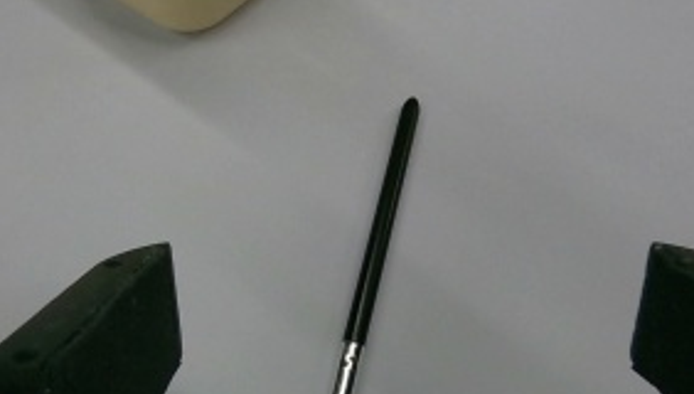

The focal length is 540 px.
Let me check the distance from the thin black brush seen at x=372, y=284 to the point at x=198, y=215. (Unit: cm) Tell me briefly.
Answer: Roughly 6.6 cm in a straight line.
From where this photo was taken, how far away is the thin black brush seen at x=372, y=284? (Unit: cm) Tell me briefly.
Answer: 18.0 cm from the camera.
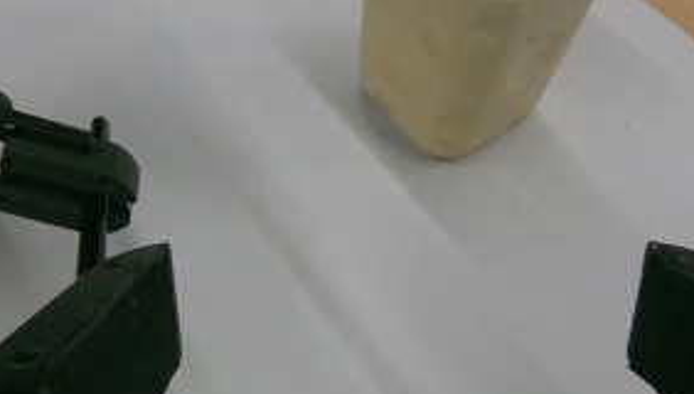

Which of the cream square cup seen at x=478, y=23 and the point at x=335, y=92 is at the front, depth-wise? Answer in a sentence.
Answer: The closer one is the cream square cup seen at x=478, y=23.
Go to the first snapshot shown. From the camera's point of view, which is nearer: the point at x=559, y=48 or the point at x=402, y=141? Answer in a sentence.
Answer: The point at x=402, y=141 is nearer the lens.
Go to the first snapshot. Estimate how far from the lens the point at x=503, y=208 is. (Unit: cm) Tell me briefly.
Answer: 20.2 cm.
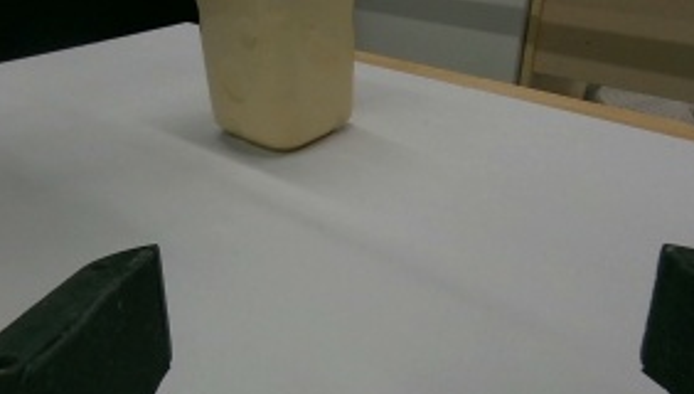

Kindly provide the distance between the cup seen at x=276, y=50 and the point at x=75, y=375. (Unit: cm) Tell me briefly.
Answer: Roughly 28.0 cm.
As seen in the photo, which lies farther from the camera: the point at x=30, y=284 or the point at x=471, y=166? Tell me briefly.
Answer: The point at x=471, y=166.
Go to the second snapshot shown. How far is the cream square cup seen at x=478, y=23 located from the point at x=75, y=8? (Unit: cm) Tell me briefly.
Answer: Roughly 25.9 cm in a straight line.
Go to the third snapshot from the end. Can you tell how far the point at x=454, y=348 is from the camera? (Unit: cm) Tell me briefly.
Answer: Close to 17.6 cm.
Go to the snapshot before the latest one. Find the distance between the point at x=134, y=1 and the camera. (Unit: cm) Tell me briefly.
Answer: Approximately 34.2 cm.
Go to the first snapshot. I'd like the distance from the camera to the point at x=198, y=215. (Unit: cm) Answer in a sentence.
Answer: It's 19.0 cm away.
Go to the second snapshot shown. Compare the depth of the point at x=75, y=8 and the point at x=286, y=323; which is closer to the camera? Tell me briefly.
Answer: Going with the point at x=286, y=323.
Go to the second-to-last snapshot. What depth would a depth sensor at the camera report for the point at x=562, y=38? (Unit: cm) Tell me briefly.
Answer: Approximately 24.2 cm.
